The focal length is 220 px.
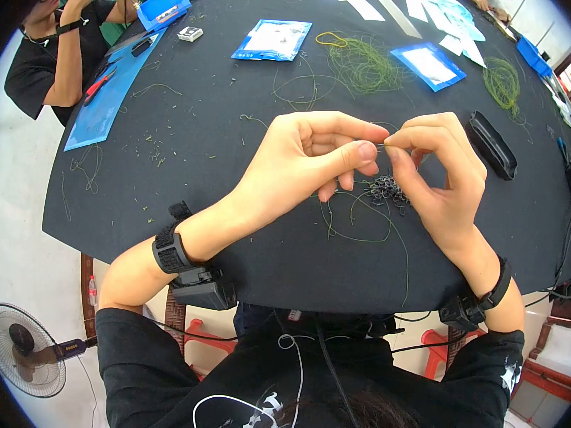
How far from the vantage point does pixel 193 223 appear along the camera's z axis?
0.531 ft

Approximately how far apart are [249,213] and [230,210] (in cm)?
1.5

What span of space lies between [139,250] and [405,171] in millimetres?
243

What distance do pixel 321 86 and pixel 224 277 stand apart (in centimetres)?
26.5

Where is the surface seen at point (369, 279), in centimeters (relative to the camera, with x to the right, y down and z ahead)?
(8.9, 7.0, 21.1)

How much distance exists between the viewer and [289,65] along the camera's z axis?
0.862ft

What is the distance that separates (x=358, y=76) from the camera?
24.8 cm

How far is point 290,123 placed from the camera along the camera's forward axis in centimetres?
14.3

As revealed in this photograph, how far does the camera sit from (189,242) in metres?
0.163

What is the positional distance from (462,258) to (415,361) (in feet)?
3.399

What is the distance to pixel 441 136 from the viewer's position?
0.344 feet

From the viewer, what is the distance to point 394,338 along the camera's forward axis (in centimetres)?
85.7

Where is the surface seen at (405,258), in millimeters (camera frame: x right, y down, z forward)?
(131, 49, 209)

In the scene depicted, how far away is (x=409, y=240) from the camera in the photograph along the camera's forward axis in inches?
8.31

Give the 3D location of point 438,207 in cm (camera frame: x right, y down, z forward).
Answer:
(11.2, -0.5, 13.1)

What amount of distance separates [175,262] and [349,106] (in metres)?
0.259

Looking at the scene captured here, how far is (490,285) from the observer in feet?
0.474
